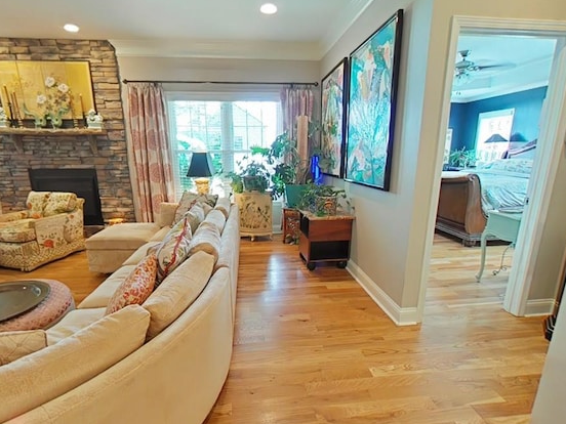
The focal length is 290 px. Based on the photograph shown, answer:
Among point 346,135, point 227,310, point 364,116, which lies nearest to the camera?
point 227,310

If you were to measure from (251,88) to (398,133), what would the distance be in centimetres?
283

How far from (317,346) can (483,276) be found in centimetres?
226

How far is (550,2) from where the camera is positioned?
1.96m

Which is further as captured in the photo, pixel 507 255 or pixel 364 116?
pixel 507 255

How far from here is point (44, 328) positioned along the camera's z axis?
5.52ft

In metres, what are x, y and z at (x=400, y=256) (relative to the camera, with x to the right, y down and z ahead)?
(0.92, 0.35, 2.31)

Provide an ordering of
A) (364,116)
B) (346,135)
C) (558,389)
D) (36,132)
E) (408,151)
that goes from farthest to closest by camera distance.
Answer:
1. (36,132)
2. (346,135)
3. (364,116)
4. (408,151)
5. (558,389)

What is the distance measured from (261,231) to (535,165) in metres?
3.16

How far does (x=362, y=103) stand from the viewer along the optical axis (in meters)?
2.86

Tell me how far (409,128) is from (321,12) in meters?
1.98

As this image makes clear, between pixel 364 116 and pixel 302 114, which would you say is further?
pixel 302 114

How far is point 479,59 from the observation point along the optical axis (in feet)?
16.2

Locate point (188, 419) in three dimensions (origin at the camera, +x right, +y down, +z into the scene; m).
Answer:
(-0.41, 0.90, 1.23)

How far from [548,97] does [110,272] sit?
4219 millimetres

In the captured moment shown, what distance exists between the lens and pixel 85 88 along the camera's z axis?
4.18 m

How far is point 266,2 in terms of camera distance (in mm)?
3027

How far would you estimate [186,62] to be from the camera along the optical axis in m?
4.27

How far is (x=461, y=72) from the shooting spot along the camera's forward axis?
462cm

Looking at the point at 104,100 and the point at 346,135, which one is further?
the point at 104,100

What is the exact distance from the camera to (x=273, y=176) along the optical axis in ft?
14.5

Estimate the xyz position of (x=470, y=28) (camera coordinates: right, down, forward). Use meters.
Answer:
(1.18, -1.16, 1.93)

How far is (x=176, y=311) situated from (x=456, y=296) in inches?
102
